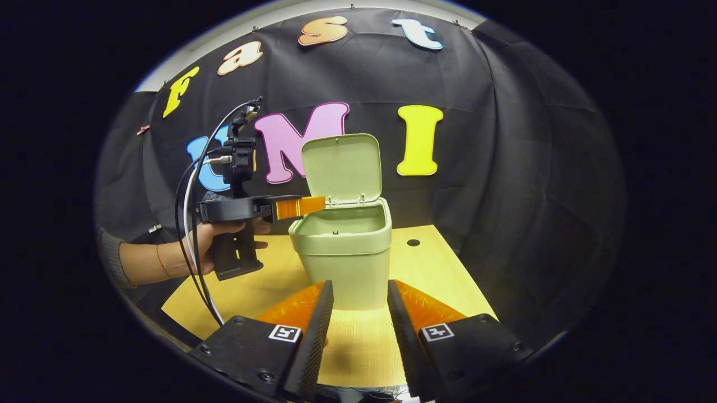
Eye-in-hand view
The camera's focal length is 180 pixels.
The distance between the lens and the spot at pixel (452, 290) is 415 millimetres.
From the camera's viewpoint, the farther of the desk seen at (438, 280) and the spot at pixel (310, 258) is the desk seen at (438, 280).
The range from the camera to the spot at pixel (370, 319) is 368 millimetres.
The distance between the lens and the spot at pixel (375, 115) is 523 millimetres.
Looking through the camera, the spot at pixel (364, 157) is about 414 millimetres away.
